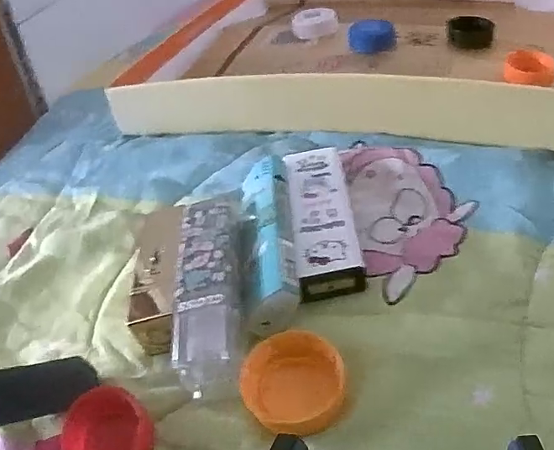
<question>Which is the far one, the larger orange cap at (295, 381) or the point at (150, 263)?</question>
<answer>It would be the point at (150, 263).</answer>
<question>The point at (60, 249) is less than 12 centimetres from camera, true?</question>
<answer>No.</answer>
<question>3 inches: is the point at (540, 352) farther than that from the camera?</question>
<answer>Yes.</answer>
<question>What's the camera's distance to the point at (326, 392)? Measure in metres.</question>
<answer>It's about 0.144 metres away.</answer>
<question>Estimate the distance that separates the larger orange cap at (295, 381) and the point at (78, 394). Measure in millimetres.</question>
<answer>roughly 78 millimetres</answer>
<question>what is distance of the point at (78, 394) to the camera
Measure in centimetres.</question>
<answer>The point at (78, 394) sits about 16.5 centimetres away.</answer>
